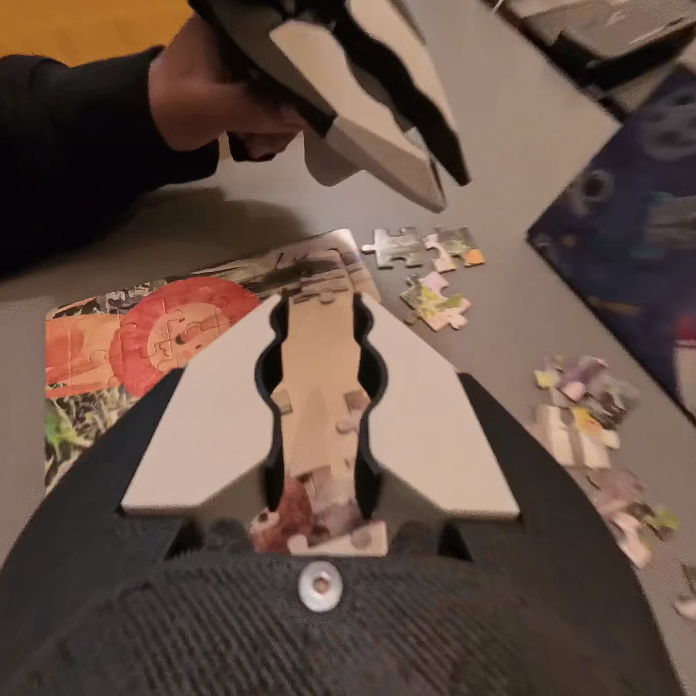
Q1. How far back from the lens is the yellow bin at x=37, y=14 in inches?
A1. 9.2 inches.

Q2. Work out how far the point at x=126, y=422 is from the camera's viewpoint. (Unit: inches)
A2. 3.0 inches.

Q3. If you measured from the camera, would the point at x=260, y=377 or the point at x=692, y=208 be closer?
A3. The point at x=260, y=377.

Q4. Report the point-to-point distance between the yellow bin at x=37, y=14 and the point at x=470, y=608. (Unit: inches)
A4. 15.8 inches.

Q5. Tell me how much more distant the point at x=2, y=261 is than the point at x=16, y=98. (Unit: inches)
A5. 1.8 inches.

